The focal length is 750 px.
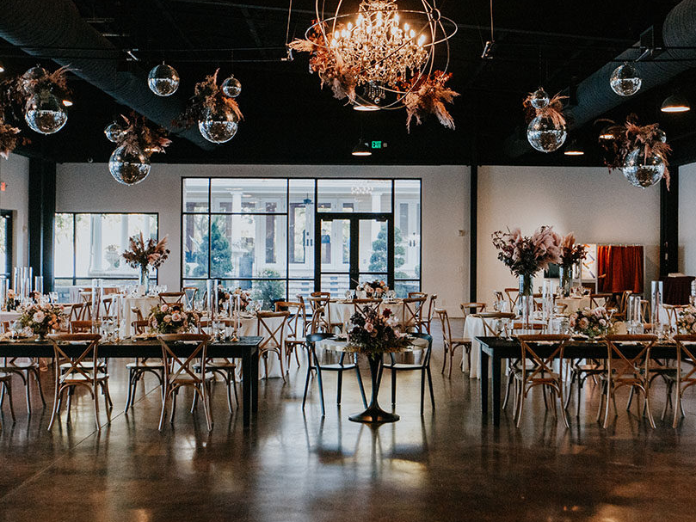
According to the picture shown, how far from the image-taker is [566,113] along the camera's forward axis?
1162cm

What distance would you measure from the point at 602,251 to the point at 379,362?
38.6 feet

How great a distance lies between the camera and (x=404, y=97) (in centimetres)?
539

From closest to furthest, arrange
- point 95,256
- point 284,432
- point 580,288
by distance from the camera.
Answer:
point 284,432
point 580,288
point 95,256

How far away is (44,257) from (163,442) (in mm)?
12261

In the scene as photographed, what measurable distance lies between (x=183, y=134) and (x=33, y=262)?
4.98 m

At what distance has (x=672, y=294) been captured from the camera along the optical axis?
54.6 feet

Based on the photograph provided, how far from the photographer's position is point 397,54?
16.4 feet

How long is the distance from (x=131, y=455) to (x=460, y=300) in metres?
12.7

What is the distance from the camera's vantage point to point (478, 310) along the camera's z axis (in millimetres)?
10686

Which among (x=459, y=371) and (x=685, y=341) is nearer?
(x=685, y=341)

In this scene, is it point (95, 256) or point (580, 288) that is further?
point (95, 256)

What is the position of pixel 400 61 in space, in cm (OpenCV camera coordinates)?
(36, -135, 503)

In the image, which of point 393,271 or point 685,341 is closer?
point 685,341

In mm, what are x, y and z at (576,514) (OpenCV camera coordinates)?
(1440, 1595, 4713)

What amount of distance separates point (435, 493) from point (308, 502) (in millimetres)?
875

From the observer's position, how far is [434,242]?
17.9 metres

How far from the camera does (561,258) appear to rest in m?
11.3

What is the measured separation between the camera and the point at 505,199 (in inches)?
706

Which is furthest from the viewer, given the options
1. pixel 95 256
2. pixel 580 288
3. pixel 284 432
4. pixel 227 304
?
pixel 95 256

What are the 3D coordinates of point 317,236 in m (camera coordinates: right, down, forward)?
(-0.73, -0.59, 17.78)

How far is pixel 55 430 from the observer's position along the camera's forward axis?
697cm

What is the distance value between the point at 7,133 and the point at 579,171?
12739 mm
